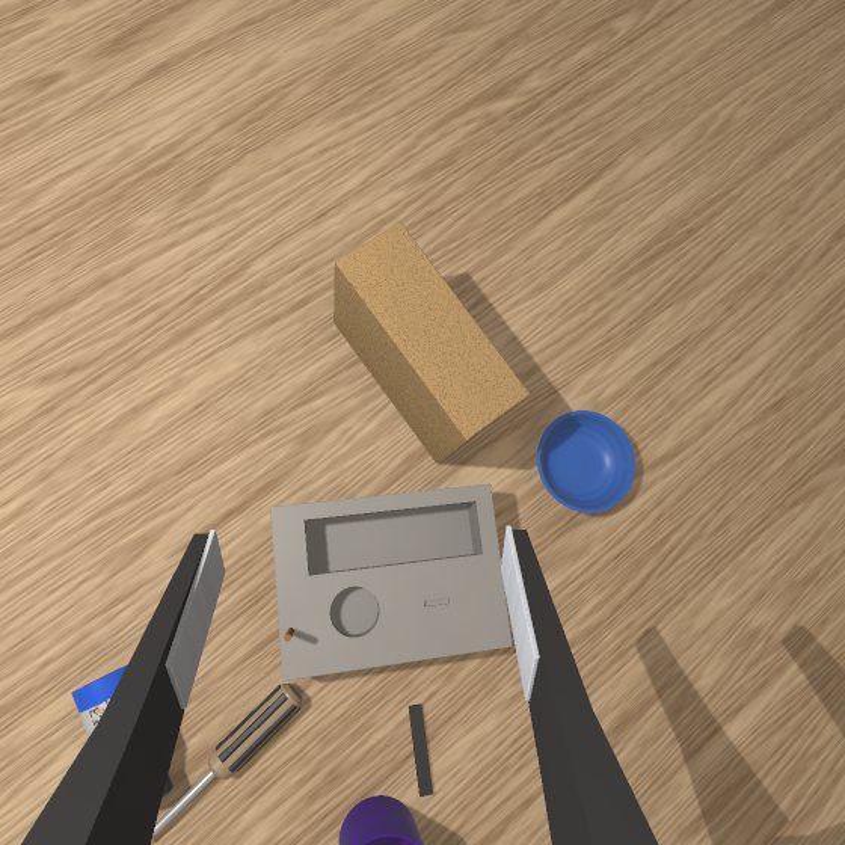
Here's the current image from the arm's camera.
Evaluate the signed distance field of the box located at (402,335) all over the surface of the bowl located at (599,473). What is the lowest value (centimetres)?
4.2
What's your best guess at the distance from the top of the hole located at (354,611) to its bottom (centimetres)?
1.6
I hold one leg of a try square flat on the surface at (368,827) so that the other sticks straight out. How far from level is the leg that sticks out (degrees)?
1
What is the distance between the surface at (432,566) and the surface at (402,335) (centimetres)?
17.4
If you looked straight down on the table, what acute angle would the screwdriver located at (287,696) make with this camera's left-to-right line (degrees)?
43
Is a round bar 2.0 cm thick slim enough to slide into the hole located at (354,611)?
yes
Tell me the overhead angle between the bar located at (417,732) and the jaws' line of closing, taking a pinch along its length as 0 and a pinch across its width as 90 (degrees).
83
